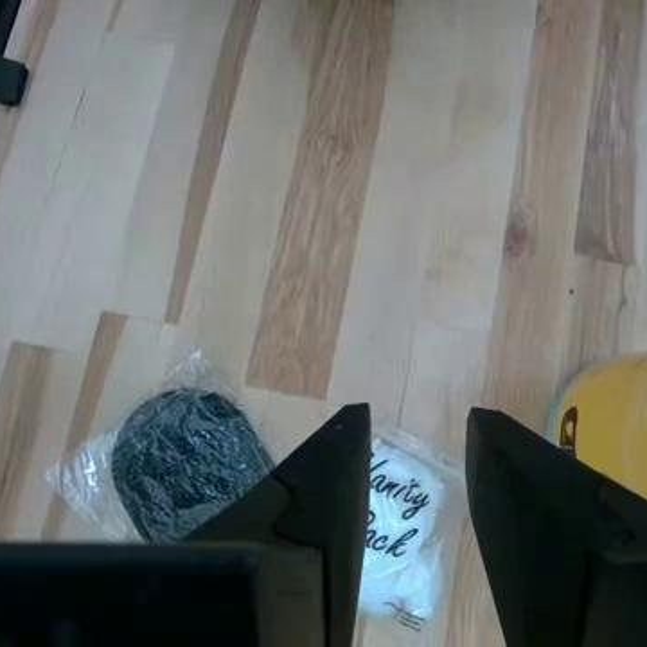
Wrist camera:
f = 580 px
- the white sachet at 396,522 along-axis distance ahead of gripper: 145 millimetres
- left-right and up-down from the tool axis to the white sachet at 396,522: right 5 millimetres / down 141 millimetres
